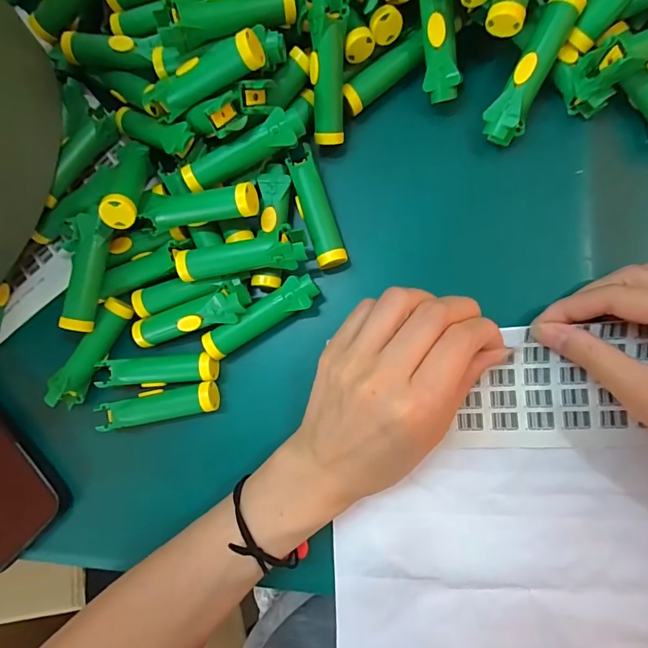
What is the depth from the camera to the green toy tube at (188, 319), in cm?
27.5
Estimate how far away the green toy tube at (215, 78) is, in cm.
25.3
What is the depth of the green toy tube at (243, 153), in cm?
26.9
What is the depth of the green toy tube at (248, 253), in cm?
26.6
